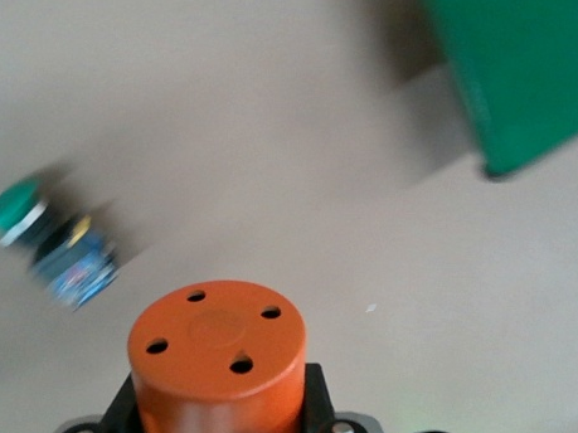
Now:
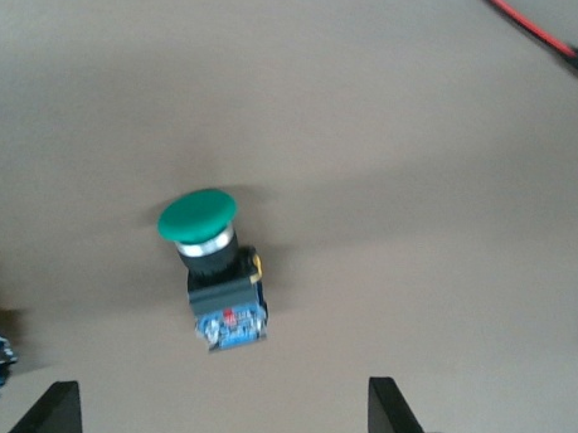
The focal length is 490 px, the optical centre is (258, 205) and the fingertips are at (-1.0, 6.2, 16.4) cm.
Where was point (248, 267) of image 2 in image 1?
[73, 228]
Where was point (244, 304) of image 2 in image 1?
[82, 260]
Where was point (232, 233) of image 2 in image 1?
[45, 206]
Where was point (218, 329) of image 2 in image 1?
[75, 286]
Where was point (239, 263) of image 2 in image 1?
[68, 227]
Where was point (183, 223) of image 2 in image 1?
out of view
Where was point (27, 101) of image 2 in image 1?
out of view
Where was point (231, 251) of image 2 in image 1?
[48, 222]
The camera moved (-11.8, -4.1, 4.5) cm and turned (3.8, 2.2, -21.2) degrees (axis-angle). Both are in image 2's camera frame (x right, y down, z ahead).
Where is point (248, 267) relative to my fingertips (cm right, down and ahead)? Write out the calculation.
Same point in image 1: (73, 228)
Lens distortion: small
Without the rotation = (73, 228) rotated by (-3.8, -2.2, 21.2) degrees = (50, 187)
Parallax in x = 50 - 248 = -198 px
Pixels from centre = 50 - 258 = -208 px
Depth = (focal length * move right - pixels from centre * move ahead) / parallax = (490 * (-11.8) - (-208) * 4.5) / (-198) = (-5782 - (-936)) / (-198) = -4846 / (-198) = 24.5 cm
Right of the camera = (x - centre x) * depth / focal length = (248 - 258) * 24.5 / 490 = -0.5 cm
Down from the camera = (y - centre y) * depth / focal length = (267 - 205) * 24.5 / 490 = 3.1 cm
Offset = (right, down, depth) - fingertips = (-0.5, 3.1, 24.5) - (-1.0, 6.2, 16.4) = (0.5, -3.1, 8.1) cm
Between the fingers? no
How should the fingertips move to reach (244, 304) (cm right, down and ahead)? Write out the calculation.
Same point in image 1: (82, 260)
Lens distortion: small
Without the rotation = (82, 260) rotated by (-3.8, -2.2, 21.2) degrees = (46, 221)
Parallax in x = 46 - 244 = -198 px
Pixels from centre = 46 - 258 = -212 px
Depth = (focal length * move right - pixels from centre * move ahead) / parallax = (490 * (-11.8) - (-212) * 4.5) / (-198) = (-5782 - (-954)) / (-198) = -4828 / (-198) = 24.4 cm
Right of the camera = (x - centre x) * depth / focal length = (244 - 258) * 24.4 / 490 = -0.7 cm
Down from the camera = (y - centre y) * depth / focal length = (304 - 205) * 24.4 / 490 = 4.9 cm
Offset = (right, down, depth) - fingertips = (-0.7, 4.9, 24.4) - (-1.0, 6.2, 16.4) = (0.3, -1.3, 8.0) cm
Between the fingers? no
